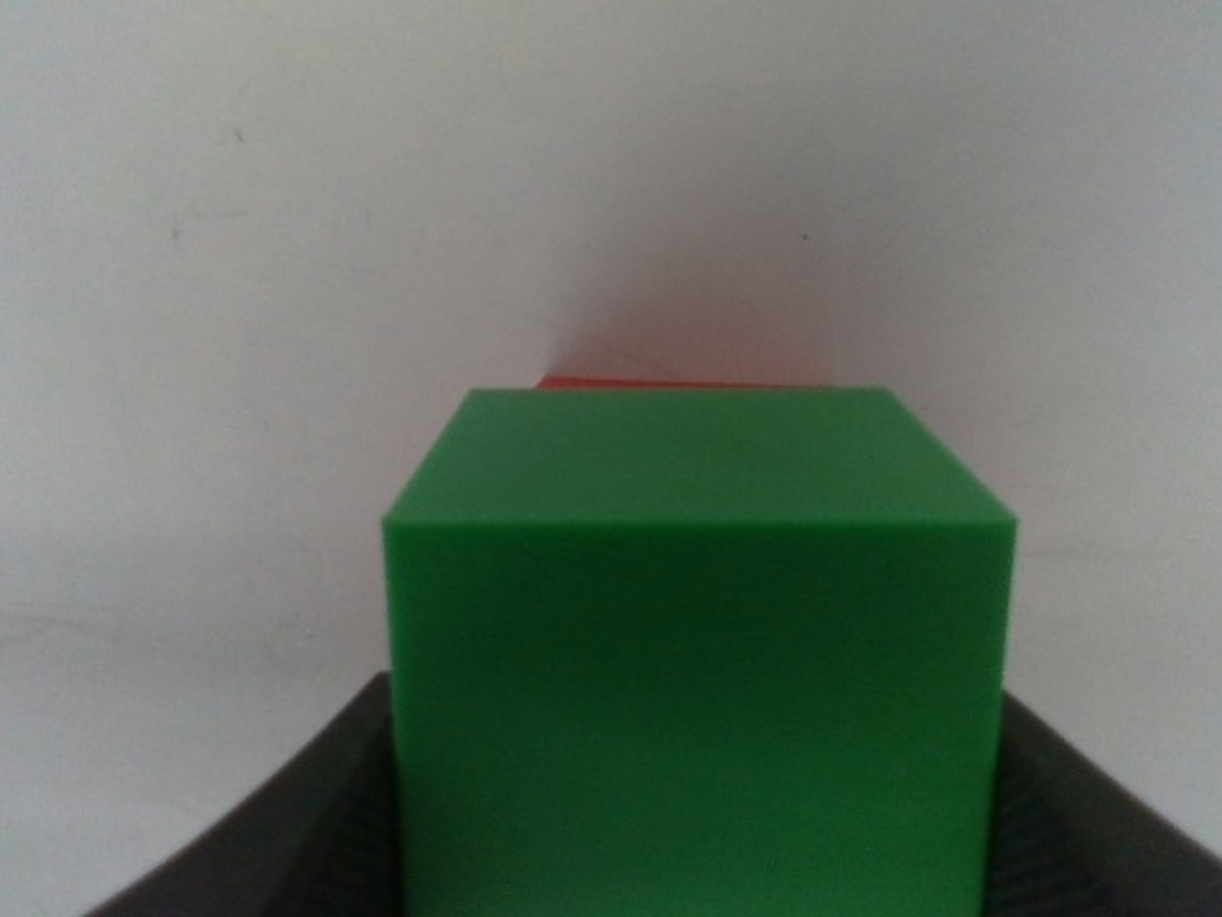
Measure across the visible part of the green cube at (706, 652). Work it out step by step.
True span ≈ 5.3 cm
Opposite edges: (390, 652), (1004, 652)
Span in pixels = 1004 - 390 = 614 px
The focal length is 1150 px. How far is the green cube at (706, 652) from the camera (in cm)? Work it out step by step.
Distance from the camera = focal length × true span / span in pixels = 1150 × 5.3 / 614 = 9.9 cm
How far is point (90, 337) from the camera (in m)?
0.195
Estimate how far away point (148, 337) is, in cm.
19.5
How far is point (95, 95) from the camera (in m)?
0.187
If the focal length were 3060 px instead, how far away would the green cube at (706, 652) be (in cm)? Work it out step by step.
Distance from the camera = focal length × true span / span in pixels = 3060 × 5.3 / 614 = 26.4 cm
